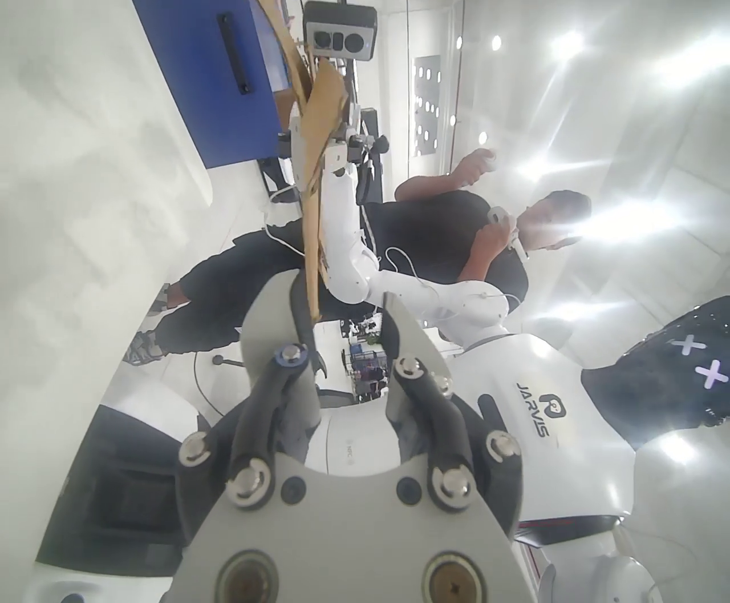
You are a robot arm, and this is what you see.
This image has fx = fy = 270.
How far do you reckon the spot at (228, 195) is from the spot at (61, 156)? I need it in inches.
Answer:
88.0 in
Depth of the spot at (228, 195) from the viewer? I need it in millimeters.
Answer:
2225 mm
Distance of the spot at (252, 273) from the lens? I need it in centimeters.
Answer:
90.8 cm
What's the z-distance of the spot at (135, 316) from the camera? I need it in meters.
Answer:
0.320 m
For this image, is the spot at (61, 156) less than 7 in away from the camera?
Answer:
no
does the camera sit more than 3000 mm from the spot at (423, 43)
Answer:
yes
